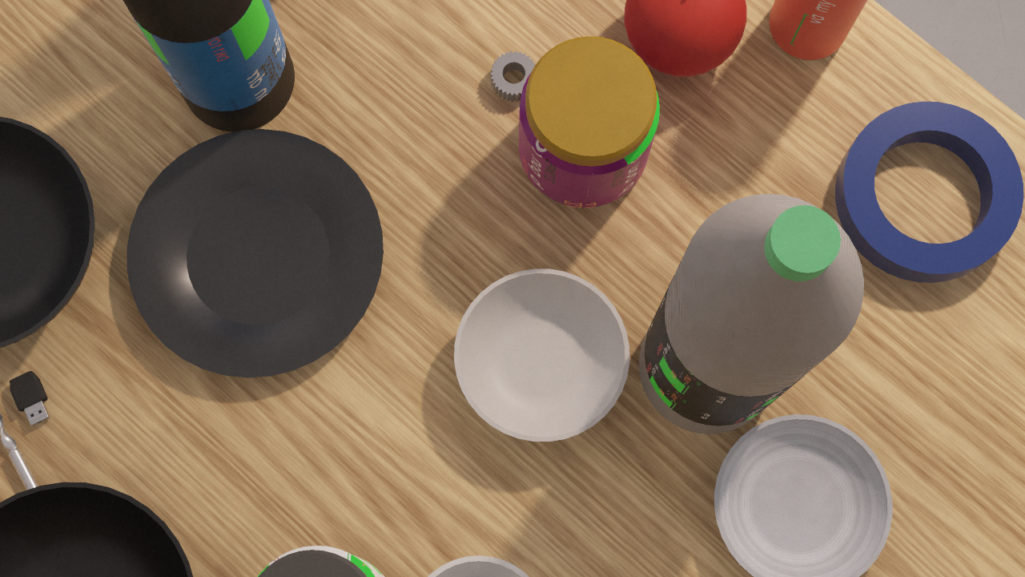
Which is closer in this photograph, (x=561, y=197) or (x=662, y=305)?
(x=662, y=305)

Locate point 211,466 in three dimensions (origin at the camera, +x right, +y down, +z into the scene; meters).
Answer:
(-0.190, 0.112, 0.901)

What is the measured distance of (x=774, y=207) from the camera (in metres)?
0.67

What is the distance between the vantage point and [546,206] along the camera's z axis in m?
0.94

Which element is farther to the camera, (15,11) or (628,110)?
(15,11)

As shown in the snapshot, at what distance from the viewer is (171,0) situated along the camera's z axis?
2.498ft

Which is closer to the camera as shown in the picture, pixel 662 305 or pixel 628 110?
pixel 662 305

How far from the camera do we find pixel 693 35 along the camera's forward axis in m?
0.90

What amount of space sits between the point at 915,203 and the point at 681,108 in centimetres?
16.6

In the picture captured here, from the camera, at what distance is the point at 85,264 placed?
0.88m

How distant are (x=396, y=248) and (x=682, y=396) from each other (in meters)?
0.23

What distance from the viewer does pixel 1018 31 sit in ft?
5.53

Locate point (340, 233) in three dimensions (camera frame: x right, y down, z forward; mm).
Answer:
(-111, -35, 927)

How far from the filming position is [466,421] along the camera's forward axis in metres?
0.91

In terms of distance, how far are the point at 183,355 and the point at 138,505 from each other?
0.10 m

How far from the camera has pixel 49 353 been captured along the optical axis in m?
0.92

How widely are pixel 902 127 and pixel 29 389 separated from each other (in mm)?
583
